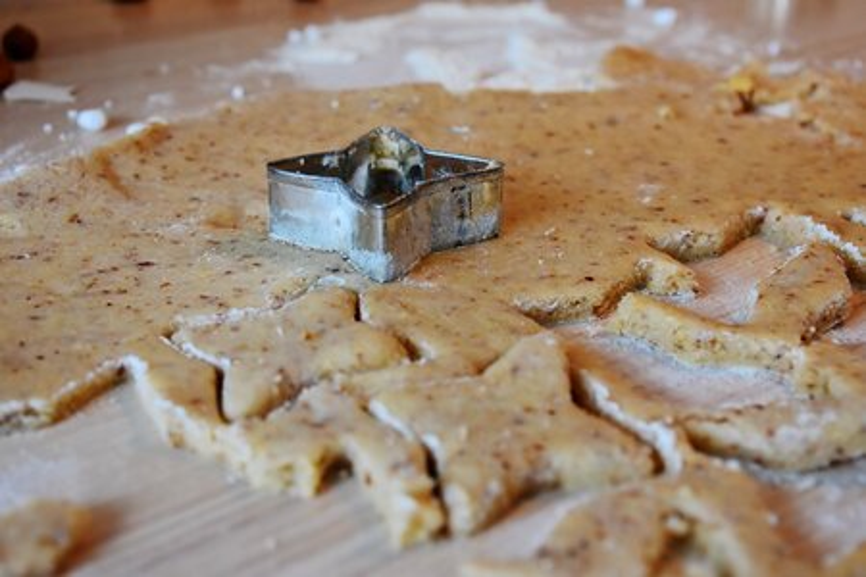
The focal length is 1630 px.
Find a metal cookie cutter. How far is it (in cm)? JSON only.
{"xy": [383, 200], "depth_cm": 32.6}
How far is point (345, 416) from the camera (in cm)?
28.2
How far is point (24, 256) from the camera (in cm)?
33.5
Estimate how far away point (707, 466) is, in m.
0.276
